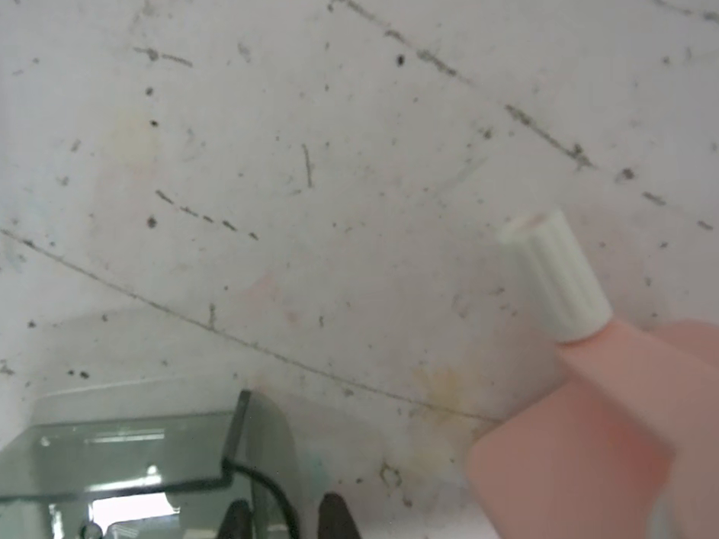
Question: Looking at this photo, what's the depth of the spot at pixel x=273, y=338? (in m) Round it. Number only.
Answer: 0.10

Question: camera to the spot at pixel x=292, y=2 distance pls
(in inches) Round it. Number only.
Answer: 4

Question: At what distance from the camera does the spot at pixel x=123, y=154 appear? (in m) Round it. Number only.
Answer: 0.09

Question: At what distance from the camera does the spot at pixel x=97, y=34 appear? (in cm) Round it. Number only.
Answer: 9

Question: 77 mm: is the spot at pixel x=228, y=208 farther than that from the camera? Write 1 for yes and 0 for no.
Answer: 1

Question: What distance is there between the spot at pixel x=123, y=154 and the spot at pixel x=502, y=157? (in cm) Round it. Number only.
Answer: 7

